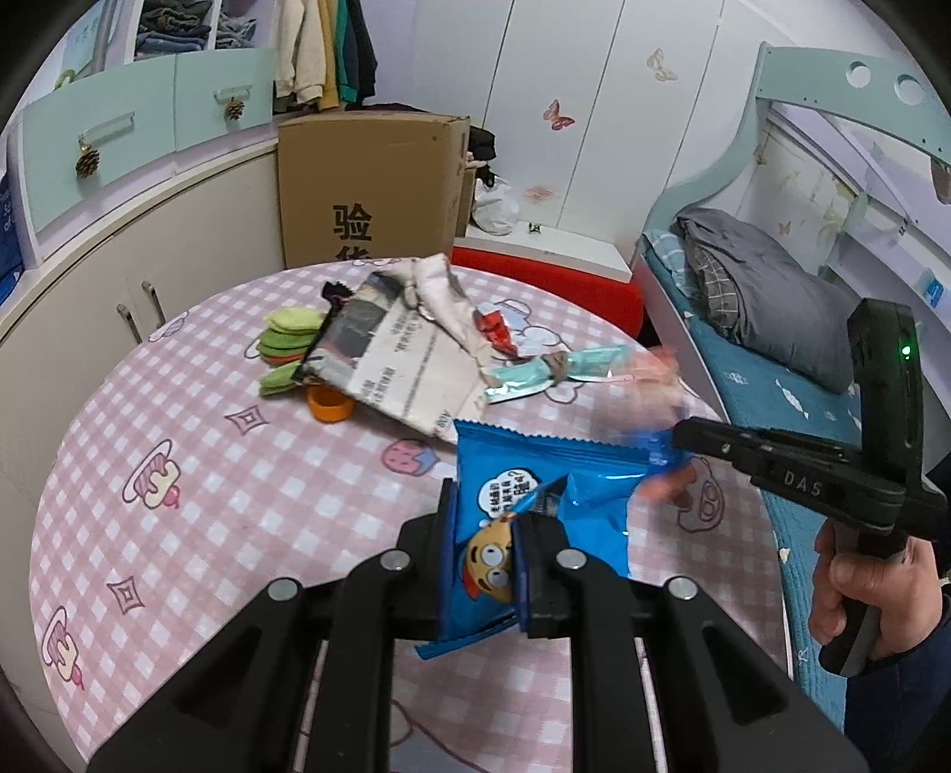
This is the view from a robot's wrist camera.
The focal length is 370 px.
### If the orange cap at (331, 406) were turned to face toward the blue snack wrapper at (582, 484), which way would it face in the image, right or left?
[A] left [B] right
[B]

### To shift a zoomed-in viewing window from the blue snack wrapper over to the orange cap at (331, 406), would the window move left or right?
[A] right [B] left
[B]

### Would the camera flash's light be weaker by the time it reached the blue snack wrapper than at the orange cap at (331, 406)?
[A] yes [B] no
[B]

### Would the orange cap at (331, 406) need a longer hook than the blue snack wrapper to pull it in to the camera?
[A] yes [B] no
[A]

